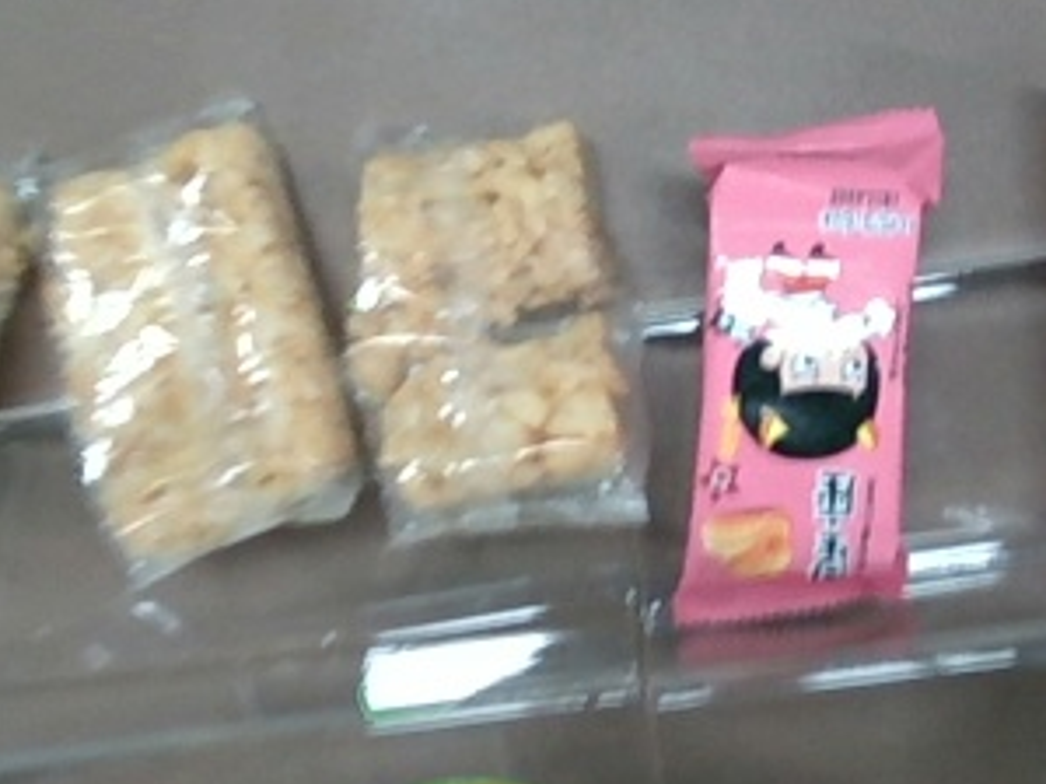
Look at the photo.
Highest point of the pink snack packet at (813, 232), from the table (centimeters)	6.5
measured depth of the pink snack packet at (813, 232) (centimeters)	30.7
